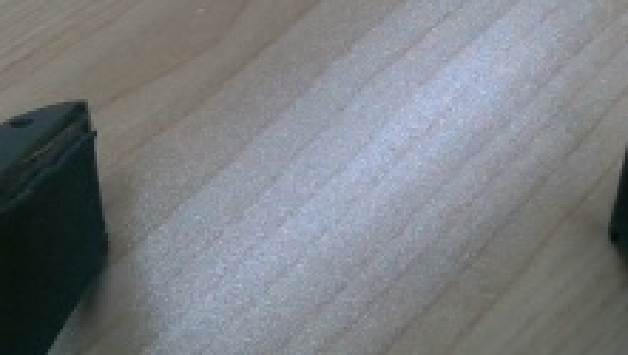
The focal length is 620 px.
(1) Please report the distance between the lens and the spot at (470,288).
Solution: 10.0 cm
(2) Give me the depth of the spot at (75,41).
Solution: 11.6 cm
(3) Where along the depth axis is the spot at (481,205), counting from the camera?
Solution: 10.5 cm
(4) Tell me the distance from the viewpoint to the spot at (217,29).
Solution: 11.7 cm
